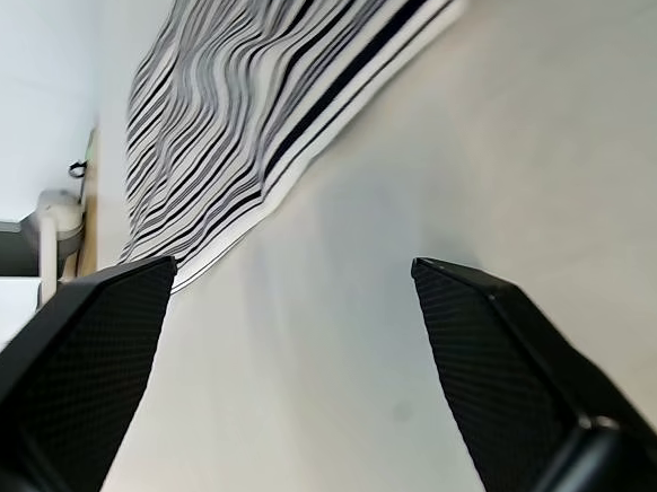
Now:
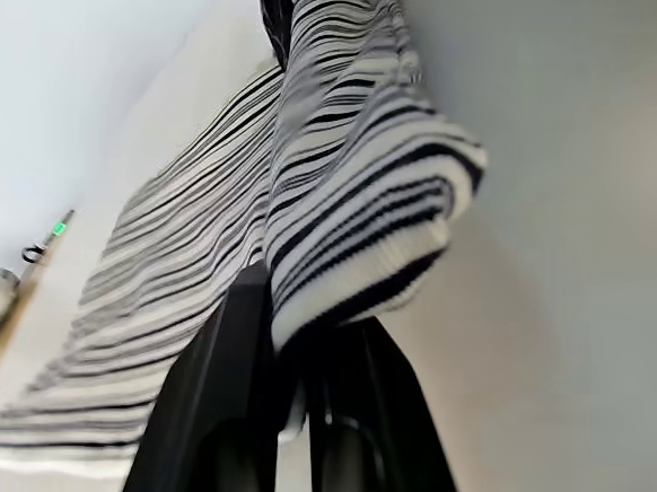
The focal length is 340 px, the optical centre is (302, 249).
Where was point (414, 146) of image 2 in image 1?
moved
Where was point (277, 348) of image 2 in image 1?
moved
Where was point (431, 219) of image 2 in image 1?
moved
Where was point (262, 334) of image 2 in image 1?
on the gripper
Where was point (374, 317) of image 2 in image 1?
on the gripper
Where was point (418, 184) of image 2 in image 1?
moved
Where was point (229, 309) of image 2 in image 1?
on the gripper
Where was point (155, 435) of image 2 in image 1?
on the gripper
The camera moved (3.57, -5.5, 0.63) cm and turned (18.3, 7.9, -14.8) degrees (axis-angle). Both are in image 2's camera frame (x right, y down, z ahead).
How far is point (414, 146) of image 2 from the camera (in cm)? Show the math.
Match in image 1: it moved, so can't triangulate
Depth by eye ≈ 7.0 cm
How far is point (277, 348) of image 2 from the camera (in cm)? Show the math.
Match in image 1: it moved, so can't triangulate
Depth by eye ≈ 6.4 cm
